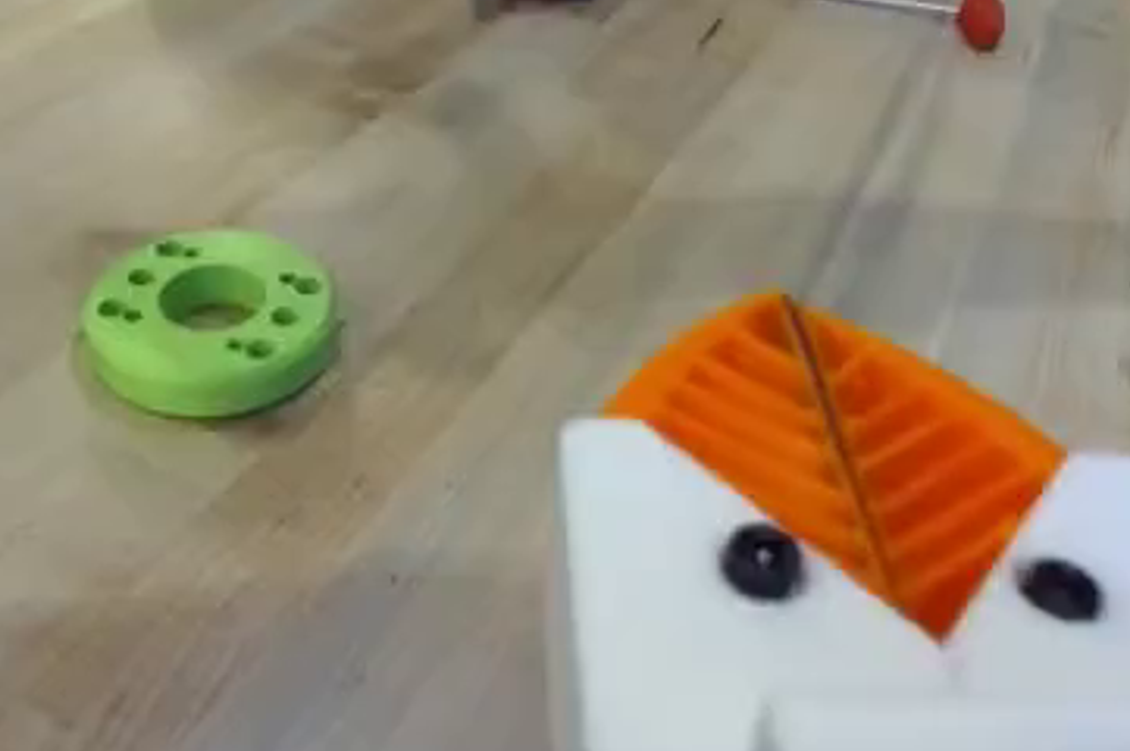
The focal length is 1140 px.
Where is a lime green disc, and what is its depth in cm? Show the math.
Position in the image: (208, 317)
Edge pixels: (82, 325), (336, 325)
Size in the image = 336 - 82 = 254 px
Actual size: about 8.7 cm
Depth = focal length * actual size / size in the image = 1140 * 8.7 / 254 = 39.0 cm
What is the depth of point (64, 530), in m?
0.350
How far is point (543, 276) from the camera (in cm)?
47.5
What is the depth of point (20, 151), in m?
0.514
